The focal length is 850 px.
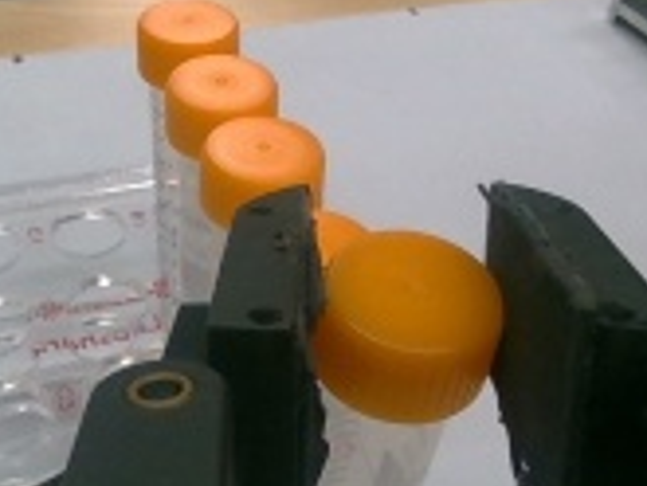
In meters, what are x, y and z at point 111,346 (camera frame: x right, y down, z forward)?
(-0.043, 0.021, 0.173)

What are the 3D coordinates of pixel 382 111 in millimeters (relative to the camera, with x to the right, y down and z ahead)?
(26, -57, 374)

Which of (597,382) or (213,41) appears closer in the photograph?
(597,382)

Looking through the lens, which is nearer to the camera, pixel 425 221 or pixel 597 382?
pixel 597 382

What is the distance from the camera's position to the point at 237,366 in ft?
0.254

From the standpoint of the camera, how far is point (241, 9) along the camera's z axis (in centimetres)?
47.8

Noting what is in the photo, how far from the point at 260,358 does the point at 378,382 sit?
0.064 ft

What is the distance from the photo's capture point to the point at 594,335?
76 millimetres

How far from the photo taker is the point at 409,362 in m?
0.091

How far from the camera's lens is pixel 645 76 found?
1.358 ft

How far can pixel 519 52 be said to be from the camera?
1.387 feet

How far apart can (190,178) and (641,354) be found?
101mm

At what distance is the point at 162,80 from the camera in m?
0.170

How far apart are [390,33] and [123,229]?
0.262m

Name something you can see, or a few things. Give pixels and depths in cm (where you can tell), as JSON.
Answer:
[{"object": "orange-capped tube", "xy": [398, 346], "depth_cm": 9.0}, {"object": "clear plastic rack", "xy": [21, 295]}]

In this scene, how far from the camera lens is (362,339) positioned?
91mm

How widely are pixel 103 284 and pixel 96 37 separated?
29.3 cm

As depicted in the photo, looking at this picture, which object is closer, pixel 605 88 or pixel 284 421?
pixel 284 421
